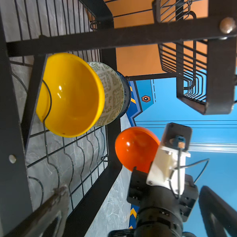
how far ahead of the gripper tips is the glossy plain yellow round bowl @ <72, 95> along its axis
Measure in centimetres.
approximately 14.4 cm
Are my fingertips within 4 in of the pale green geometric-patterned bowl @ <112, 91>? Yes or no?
no
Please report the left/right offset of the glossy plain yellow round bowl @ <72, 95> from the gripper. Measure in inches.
3.8 in left
